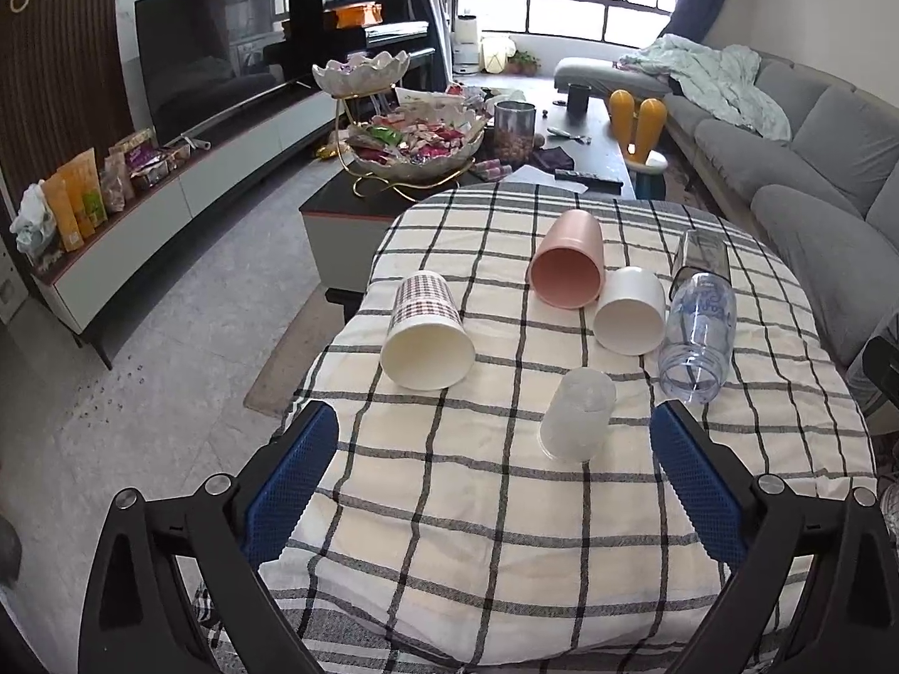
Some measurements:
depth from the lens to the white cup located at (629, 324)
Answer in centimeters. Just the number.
32.5
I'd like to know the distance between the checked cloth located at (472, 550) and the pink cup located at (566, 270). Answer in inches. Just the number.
10.6
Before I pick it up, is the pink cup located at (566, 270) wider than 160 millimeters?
No.
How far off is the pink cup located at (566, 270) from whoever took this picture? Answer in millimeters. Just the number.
378
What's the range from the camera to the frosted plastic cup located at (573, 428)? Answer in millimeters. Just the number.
247
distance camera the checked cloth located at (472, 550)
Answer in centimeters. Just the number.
21.4
